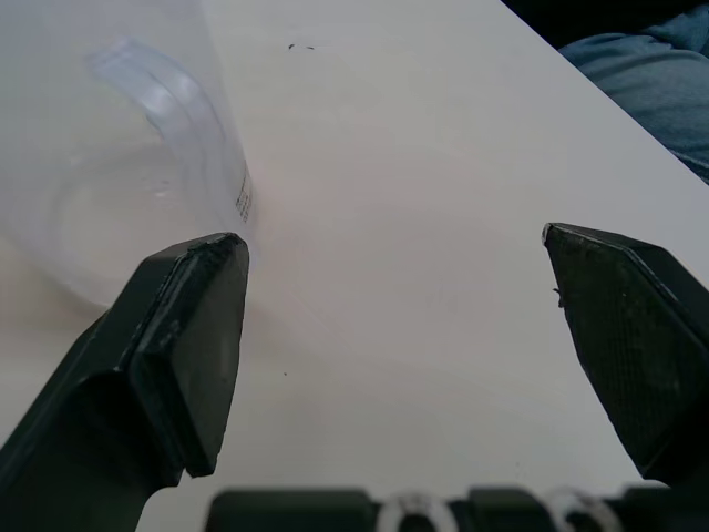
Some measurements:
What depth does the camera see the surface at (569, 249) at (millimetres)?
The surface at (569, 249) has a depth from the camera of 89 millimetres.
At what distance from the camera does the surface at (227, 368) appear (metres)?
The surface at (227, 368) lies at roughly 0.080 metres from the camera.
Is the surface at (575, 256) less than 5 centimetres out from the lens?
No
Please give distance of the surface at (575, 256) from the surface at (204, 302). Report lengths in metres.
distance from the surface at (575, 256) to the surface at (204, 302) is roughly 0.071 metres
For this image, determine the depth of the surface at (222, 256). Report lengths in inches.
Along the camera's viewing axis, the surface at (222, 256) is 3.2 inches out.
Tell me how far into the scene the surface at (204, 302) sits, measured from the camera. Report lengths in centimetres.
From the viewpoint of this photo, the surface at (204, 302) is 6.9 centimetres away.
